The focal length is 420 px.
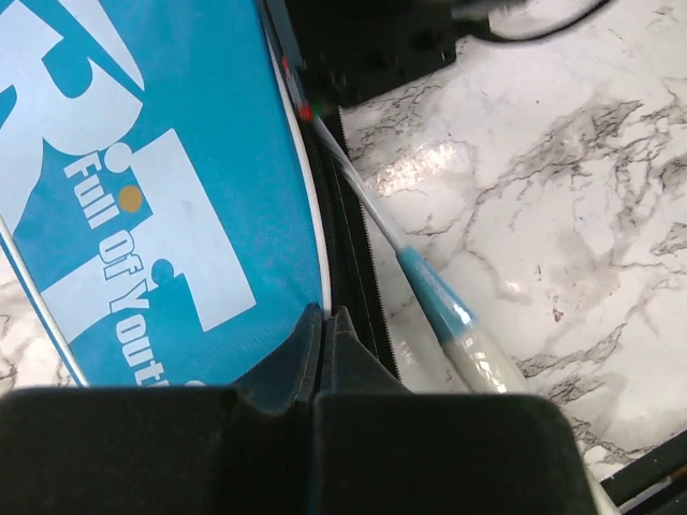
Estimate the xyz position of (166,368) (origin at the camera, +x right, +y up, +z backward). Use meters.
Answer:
(-0.072, -0.043, -0.169)

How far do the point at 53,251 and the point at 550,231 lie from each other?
27.1 cm

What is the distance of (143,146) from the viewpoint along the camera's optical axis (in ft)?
0.563

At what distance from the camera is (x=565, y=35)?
0.272 metres

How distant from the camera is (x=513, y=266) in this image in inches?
10.33

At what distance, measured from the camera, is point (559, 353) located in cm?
26.4

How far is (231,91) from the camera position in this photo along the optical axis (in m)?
0.165

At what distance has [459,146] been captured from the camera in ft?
0.855

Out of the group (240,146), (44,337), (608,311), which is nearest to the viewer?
(240,146)

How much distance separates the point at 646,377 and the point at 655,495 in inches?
3.00

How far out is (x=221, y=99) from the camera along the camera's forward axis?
16.6 cm

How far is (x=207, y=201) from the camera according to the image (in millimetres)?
167

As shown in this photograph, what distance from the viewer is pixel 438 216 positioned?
257mm

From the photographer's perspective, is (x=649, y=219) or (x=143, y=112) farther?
(x=649, y=219)

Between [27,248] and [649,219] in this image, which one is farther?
[649,219]

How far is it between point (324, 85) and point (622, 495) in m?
0.308

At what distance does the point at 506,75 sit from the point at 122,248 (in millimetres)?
244

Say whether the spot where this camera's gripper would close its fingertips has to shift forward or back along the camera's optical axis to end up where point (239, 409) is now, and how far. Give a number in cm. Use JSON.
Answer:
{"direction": "back", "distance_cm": 10.9}

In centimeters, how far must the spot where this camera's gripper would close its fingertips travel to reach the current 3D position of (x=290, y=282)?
2.2

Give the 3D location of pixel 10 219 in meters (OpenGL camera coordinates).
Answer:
(-0.149, 0.019, -0.184)

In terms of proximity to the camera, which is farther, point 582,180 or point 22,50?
point 582,180

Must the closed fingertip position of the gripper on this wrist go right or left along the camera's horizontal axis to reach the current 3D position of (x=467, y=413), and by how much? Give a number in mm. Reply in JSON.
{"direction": "right", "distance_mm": 16}

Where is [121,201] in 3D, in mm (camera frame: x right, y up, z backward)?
(-93, 26, -174)

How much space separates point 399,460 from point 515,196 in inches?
10.29

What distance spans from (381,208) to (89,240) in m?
0.152

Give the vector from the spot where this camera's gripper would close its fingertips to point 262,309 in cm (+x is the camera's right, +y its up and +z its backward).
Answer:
(-2.6, 0.1, -1.3)

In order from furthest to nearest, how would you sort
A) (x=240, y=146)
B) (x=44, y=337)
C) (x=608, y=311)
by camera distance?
(x=608, y=311) > (x=44, y=337) > (x=240, y=146)
